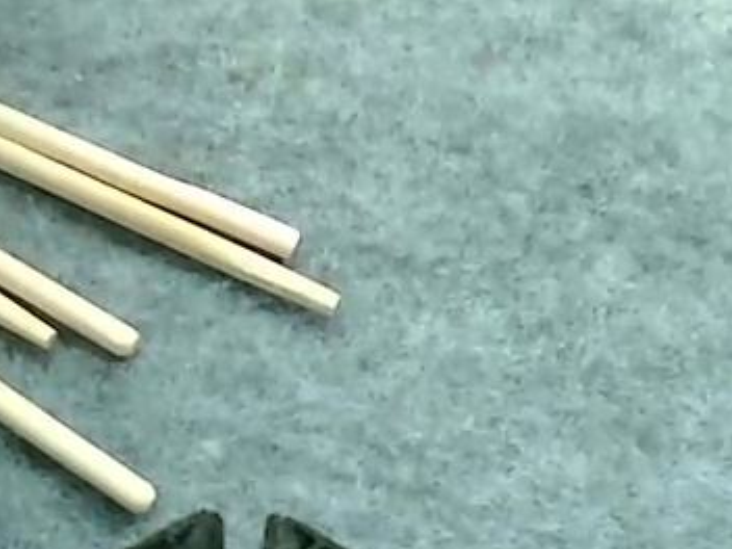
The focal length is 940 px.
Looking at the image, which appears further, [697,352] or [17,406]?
[697,352]

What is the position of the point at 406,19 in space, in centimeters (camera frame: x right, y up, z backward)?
(0.8, 5.2, -20.1)

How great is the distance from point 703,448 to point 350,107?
9.3 centimetres

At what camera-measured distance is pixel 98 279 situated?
170mm

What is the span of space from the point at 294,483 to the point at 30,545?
4.6 centimetres

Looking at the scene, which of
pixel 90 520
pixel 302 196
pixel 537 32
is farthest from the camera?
pixel 537 32

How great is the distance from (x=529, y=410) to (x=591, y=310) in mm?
24

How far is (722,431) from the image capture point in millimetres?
179

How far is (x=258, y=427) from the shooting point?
0.165m

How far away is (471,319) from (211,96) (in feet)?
0.220

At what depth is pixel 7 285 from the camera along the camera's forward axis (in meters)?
0.164

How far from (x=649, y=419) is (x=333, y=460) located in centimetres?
6.0

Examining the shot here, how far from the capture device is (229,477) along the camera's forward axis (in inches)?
6.32

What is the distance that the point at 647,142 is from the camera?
0.654ft

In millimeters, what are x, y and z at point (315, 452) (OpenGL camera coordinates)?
(-9, -32, -165)

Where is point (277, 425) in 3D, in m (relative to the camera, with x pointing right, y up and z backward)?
(-0.016, -0.027, -0.165)

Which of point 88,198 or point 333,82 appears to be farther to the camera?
point 333,82

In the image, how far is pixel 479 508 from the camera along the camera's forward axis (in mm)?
166

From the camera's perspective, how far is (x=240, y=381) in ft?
0.548

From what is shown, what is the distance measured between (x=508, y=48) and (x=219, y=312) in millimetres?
83

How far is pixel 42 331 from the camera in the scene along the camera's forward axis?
16.1cm

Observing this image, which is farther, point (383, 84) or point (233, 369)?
point (383, 84)

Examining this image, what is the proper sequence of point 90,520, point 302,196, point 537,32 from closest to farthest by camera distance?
point 90,520, point 302,196, point 537,32
